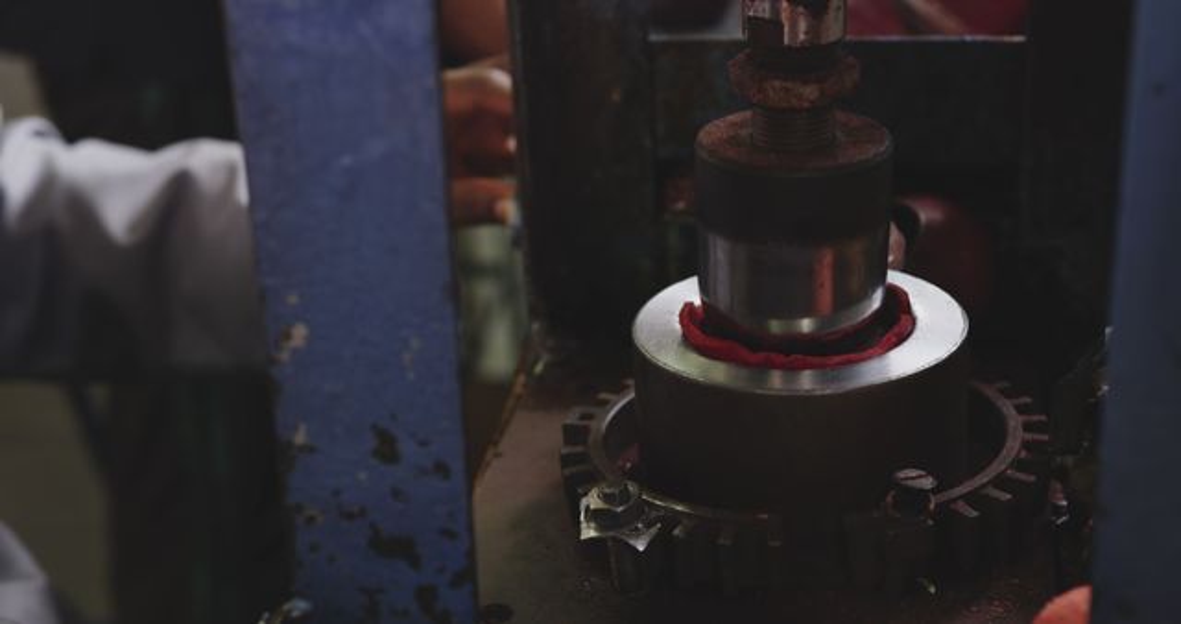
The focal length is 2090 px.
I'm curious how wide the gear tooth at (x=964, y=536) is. About 0.7 inches
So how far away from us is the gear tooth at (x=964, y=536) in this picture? About 41.5 inches
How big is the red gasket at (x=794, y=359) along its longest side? About 4.4 inches
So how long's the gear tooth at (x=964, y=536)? About 1.4 inches
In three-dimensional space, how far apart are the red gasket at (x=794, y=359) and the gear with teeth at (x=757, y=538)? About 3.6 inches
